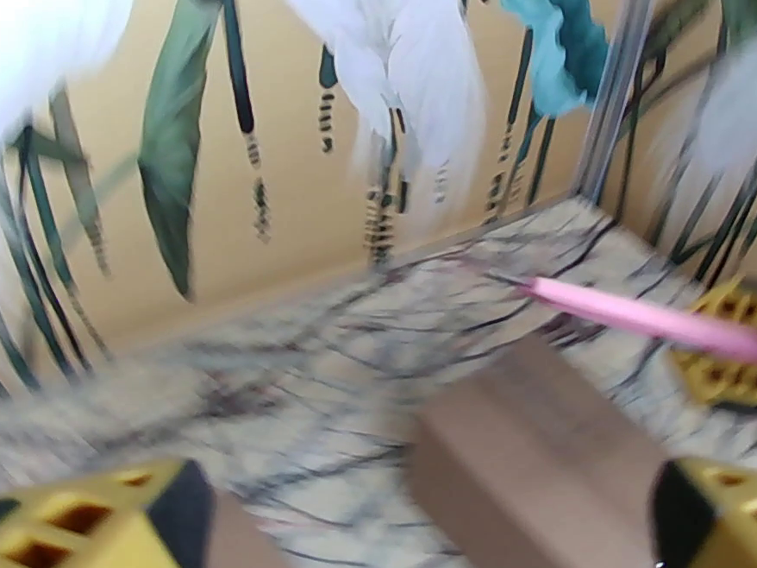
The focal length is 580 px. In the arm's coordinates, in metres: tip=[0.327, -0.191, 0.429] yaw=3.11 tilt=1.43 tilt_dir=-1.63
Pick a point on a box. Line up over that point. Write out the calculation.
Box: pixel (526, 476)
Going straight down, the gripper lands: below the picture
Gap right in the picture: about 0.123 m
Gap up in the picture: about 0.137 m
Picture right, in the arm's axes = (cos(yaw), sin(yaw)) = (cos(3.11), sin(3.11)) = (-1.000, 0.032)
Picture up, in the arm's axes = (-sin(yaw), cos(yaw)) = (-0.032, -1.000)
Move = gap right * picture right + gap up * picture up = 0.123 * (-1.000, 0.032) + 0.137 * (-0.032, -1.000) = (-0.127, -0.133) m
Goal = tip + move = (0.327, -0.191) + (-0.127, -0.133) = (0.200, -0.324) m
Length of the move = sqrt((-0.127)^2 + (-0.133)^2) = 0.184 m
Lined up already (within 0.02 m)? 0.184 >= 0.02, so no
